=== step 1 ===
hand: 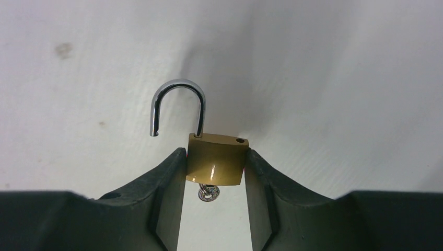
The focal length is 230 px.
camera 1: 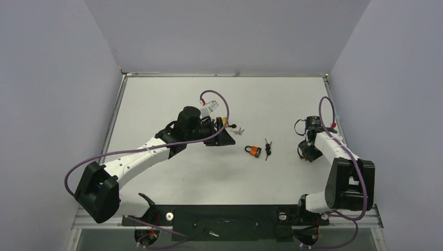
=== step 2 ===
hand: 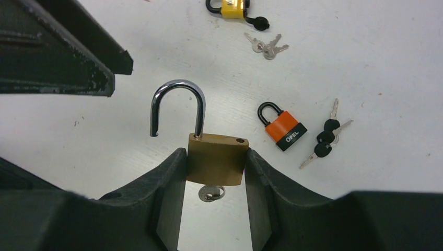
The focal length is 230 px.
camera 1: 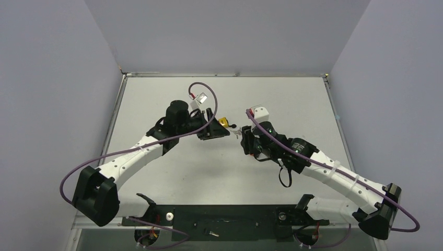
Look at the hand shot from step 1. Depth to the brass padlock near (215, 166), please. The brass padlock near (215, 166) appears at a camera distance of 14.0 cm.
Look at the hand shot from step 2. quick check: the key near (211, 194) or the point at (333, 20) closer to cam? Looking at the key near (211, 194) and the point at (333, 20), what sits nearer the lens is the key near (211, 194).
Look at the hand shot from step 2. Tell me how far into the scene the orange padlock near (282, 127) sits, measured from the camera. The picture puts the orange padlock near (282, 127) at a depth of 31.9 cm.
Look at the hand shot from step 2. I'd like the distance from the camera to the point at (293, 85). The depth at the point at (293, 85) is 34.2 cm.
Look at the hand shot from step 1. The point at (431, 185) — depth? From the lens, the point at (431, 185) is about 18.5 cm away.
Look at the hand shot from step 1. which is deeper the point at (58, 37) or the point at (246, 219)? Of the point at (58, 37) and the point at (246, 219), the one farther from the camera is the point at (246, 219).
